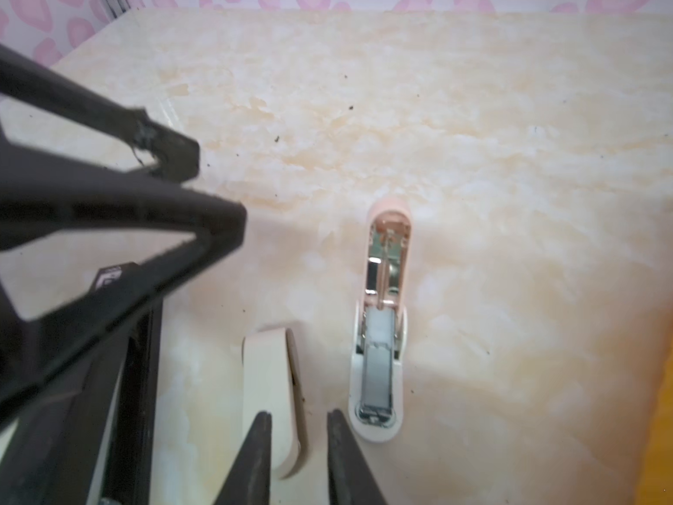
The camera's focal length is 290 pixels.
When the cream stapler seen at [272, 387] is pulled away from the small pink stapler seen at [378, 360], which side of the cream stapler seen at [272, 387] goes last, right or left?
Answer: right
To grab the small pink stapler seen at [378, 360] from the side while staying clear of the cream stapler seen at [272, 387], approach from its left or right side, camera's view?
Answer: right
